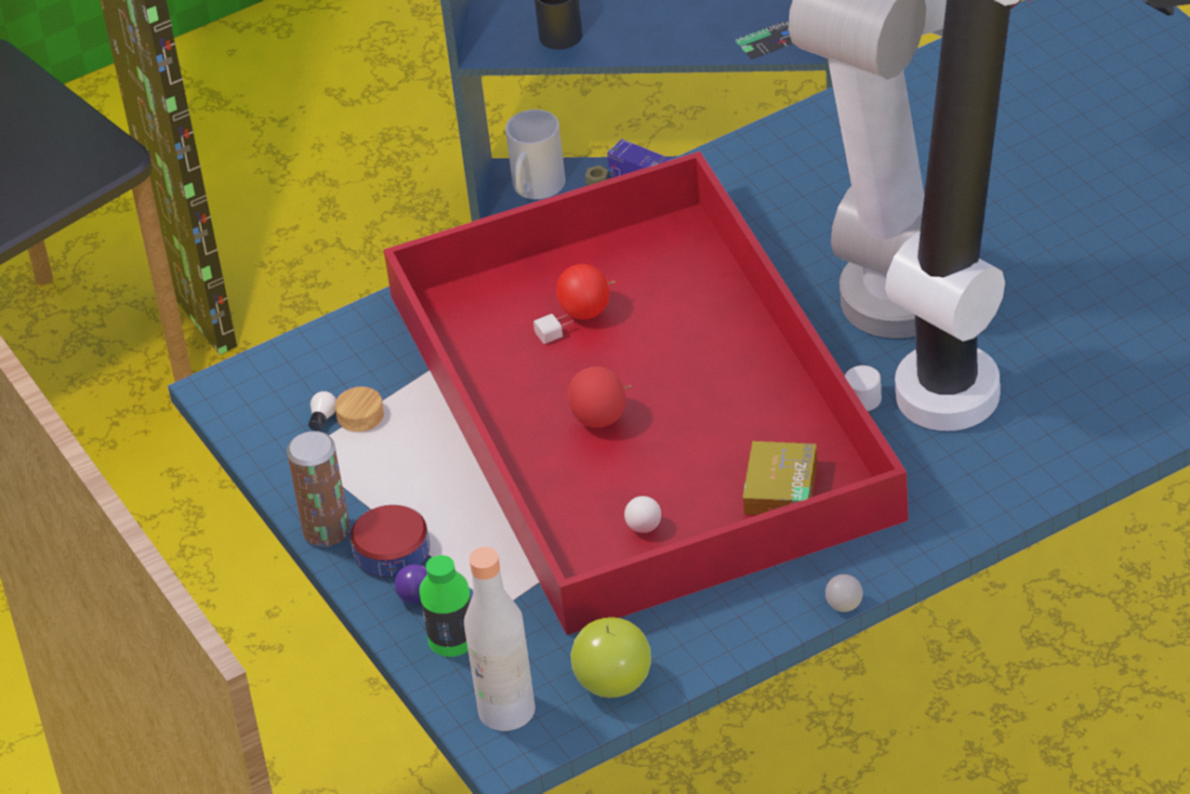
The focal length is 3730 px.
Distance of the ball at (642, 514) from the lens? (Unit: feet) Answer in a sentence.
The ball at (642, 514) sits 13.3 ft from the camera.
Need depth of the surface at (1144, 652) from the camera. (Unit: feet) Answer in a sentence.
Relative to the camera, the surface at (1144, 652) sits at a depth of 16.3 ft.
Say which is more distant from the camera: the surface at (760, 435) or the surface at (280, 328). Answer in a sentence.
Ranking the surface at (760, 435) and the surface at (280, 328) by depth, the farther comes out as the surface at (280, 328).
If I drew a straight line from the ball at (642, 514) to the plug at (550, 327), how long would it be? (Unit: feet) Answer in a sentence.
The ball at (642, 514) and the plug at (550, 327) sit about 1.1 ft from each other.
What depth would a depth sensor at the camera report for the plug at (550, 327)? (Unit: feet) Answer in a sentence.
The camera sees the plug at (550, 327) at a depth of 14.2 ft.
